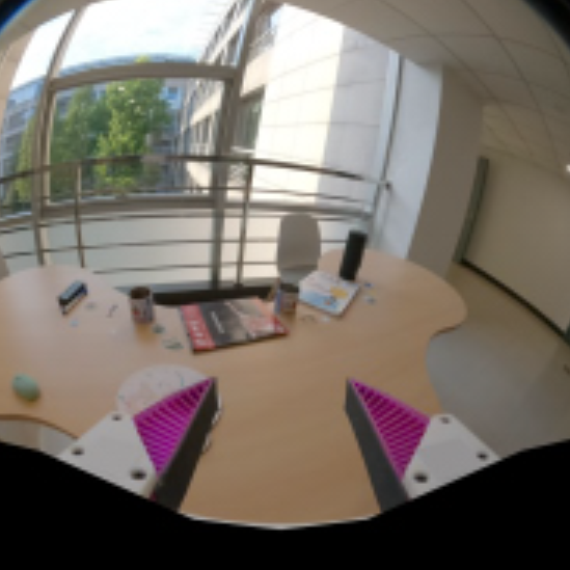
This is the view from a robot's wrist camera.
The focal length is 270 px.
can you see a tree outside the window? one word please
yes
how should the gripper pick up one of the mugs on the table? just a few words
grip its sides, keep it upright
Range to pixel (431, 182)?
The depth is 211 cm.
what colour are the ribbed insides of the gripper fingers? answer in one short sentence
they're bright magenta.
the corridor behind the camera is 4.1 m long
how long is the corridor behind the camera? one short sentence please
it's 4.1 m long.
